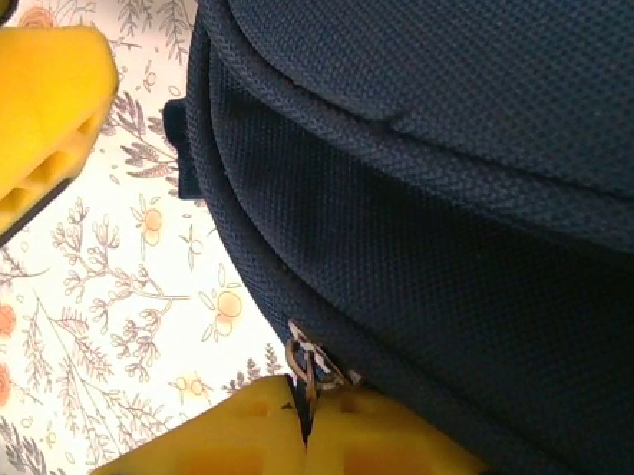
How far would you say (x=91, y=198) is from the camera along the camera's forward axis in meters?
0.284

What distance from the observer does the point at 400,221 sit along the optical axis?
7.9 centimetres

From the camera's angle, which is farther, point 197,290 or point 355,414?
point 197,290

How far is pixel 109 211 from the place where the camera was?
0.278m

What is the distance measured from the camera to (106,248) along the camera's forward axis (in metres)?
0.280

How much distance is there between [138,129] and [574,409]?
0.243 meters

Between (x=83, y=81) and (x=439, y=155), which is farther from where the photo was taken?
(x=83, y=81)

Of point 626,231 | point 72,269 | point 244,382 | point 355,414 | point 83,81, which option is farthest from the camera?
point 72,269

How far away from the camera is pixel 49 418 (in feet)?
1.012

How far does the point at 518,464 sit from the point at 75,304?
0.274 meters

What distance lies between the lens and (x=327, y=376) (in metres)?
0.087

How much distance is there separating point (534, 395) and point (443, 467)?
1.3 centimetres

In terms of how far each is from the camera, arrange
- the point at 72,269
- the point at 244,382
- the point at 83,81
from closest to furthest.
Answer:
1. the point at 83,81
2. the point at 244,382
3. the point at 72,269

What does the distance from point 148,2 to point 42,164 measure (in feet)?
0.538

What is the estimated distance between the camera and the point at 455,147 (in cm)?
6.7

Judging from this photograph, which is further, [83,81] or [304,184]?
[83,81]

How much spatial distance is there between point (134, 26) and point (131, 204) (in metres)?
0.087

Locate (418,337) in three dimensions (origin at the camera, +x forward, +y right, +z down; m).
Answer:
(0.073, 0.013, 0.013)

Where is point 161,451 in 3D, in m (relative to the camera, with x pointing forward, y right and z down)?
(0.069, -0.019, 0.026)

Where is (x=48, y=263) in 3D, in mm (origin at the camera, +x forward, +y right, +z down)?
(304, -148, 14)

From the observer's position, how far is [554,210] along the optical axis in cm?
6.1

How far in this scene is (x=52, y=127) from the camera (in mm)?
117
